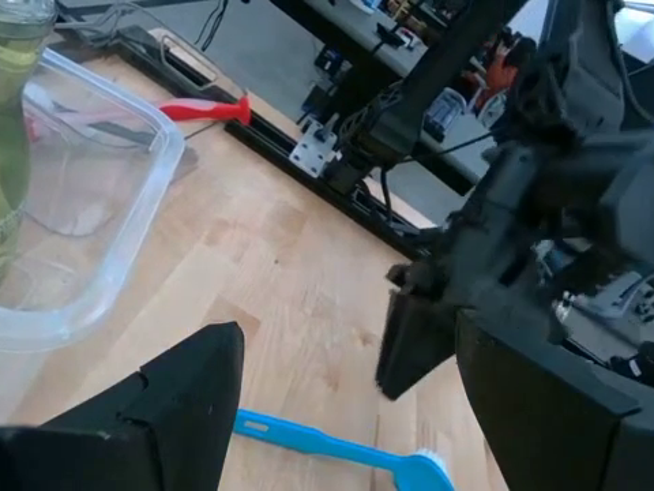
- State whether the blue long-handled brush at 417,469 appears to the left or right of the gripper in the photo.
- right
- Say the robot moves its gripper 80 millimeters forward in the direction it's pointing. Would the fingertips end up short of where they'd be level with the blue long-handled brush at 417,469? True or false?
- true
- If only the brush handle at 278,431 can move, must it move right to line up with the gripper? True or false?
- true
